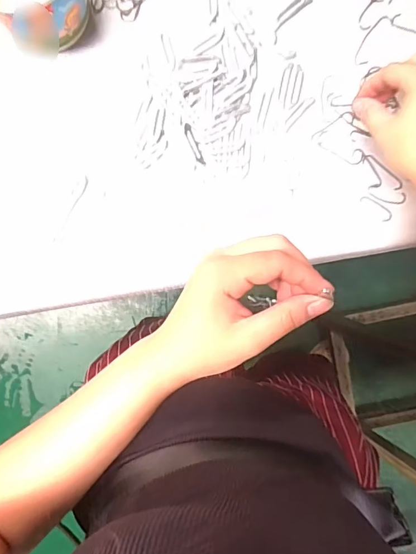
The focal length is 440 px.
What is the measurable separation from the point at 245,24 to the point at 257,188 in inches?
5.74

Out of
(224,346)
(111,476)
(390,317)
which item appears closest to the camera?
(224,346)

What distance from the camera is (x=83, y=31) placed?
1.337ft

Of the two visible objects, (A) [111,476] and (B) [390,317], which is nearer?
(A) [111,476]

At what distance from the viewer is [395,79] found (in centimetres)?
36.1

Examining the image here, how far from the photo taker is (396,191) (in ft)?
1.395

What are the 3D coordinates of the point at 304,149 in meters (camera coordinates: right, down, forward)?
(0.088, -0.117, 0.422)

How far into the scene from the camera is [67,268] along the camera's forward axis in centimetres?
41.5

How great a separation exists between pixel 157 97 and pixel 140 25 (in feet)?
0.217

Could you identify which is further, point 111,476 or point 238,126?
point 238,126

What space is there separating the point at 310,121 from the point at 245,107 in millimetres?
61

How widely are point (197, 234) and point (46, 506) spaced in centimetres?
26.2

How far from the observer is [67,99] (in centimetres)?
41.4

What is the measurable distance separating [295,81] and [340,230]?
0.467 ft

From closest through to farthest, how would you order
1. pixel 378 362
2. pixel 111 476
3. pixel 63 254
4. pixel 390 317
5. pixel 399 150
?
pixel 111 476, pixel 399 150, pixel 63 254, pixel 390 317, pixel 378 362

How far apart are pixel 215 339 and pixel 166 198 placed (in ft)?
0.671

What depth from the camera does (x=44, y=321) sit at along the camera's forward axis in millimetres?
1170

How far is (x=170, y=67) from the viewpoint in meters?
0.414

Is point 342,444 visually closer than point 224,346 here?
No

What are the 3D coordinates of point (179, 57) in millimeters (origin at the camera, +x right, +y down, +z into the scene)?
(-27, -199, 415)

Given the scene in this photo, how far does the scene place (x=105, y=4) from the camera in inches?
16.25

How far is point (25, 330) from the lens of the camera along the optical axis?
3.853 feet

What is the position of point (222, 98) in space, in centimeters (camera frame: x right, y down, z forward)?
(1.2, -16.2, 41.6)
